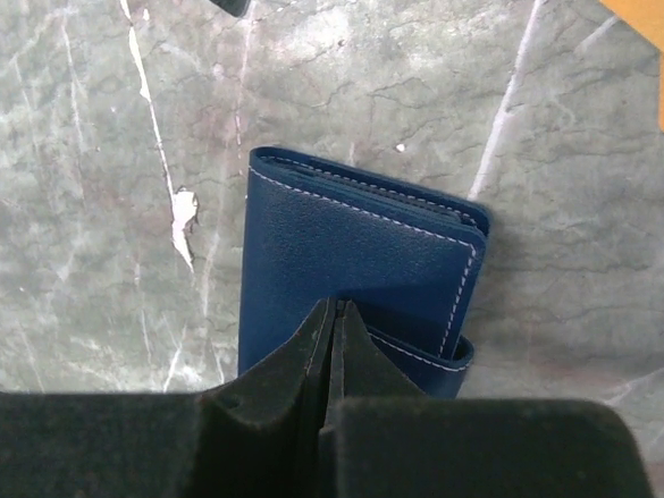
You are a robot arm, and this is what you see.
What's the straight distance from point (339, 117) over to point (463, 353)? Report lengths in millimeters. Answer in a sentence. Taking depth into account, point (339, 117) and point (463, 353) are 75 mm apart.
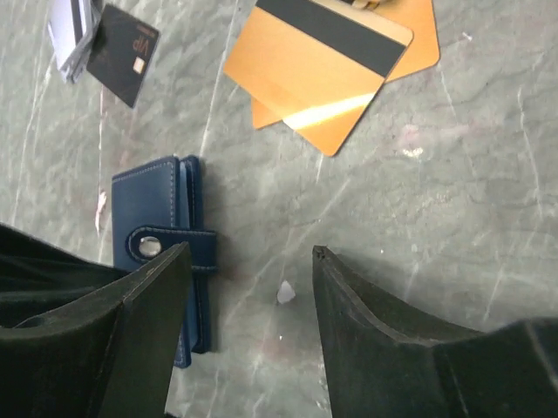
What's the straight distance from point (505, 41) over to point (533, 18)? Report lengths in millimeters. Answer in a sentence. Taking depth into account, point (505, 41) and point (533, 18) are 9 mm apart.
